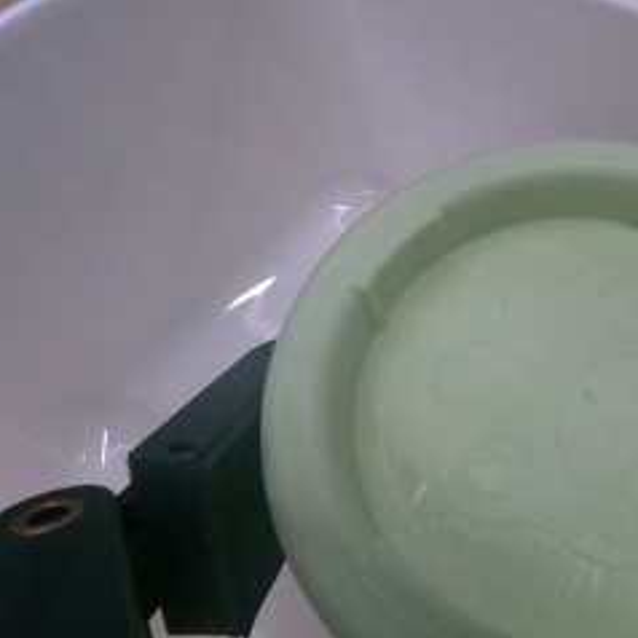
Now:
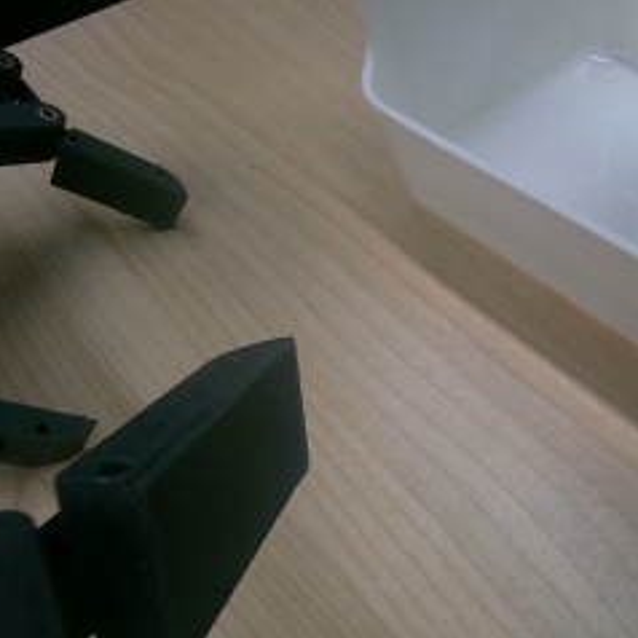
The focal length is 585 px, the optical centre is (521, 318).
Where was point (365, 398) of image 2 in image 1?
out of view
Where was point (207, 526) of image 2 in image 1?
on the gripper
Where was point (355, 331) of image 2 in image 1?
out of view
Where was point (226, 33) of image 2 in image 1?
out of view
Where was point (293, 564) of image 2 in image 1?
out of view
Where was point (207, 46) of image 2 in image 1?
out of view
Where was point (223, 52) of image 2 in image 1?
out of view
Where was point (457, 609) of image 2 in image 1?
out of view
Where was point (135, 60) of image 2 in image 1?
out of view
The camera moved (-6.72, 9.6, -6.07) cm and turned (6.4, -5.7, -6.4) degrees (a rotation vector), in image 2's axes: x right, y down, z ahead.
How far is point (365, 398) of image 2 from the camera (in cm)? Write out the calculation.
Match in image 1: out of view, so can't triangulate
Estimated depth ≈ 17.6 cm
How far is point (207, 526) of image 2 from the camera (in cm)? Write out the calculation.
Match in image 1: it moves with the camera, so can't triangulate
Estimated depth ≈ 6.7 cm
